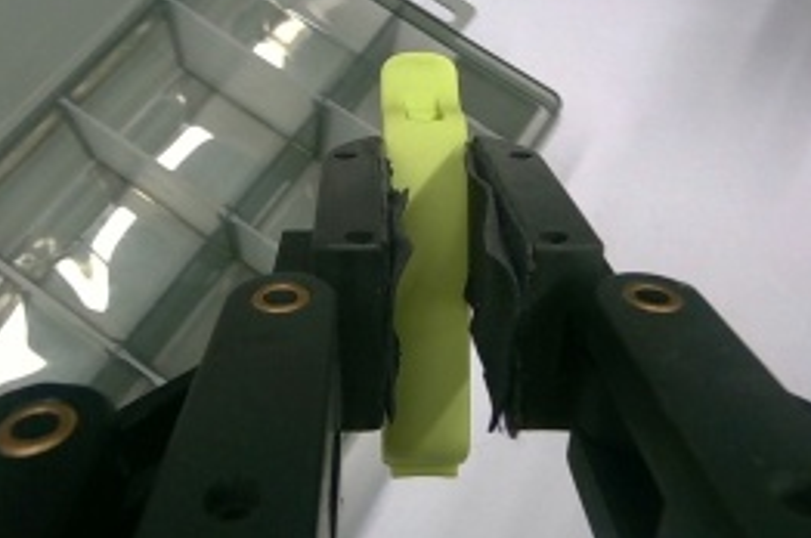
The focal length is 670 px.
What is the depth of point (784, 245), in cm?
26.6
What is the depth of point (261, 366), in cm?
6.3
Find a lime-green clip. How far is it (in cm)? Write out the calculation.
Position in the image: (428, 434)
Edges: (424, 53), (427, 474)
Size in the image = sqrt((427 - 424)^2 + (474 - 53)^2) = 421 px
True size ≈ 6.4 cm
Depth = focal length * true size / size in the image = 670 * 6.4 / 421 = 10.2 cm
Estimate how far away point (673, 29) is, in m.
0.297
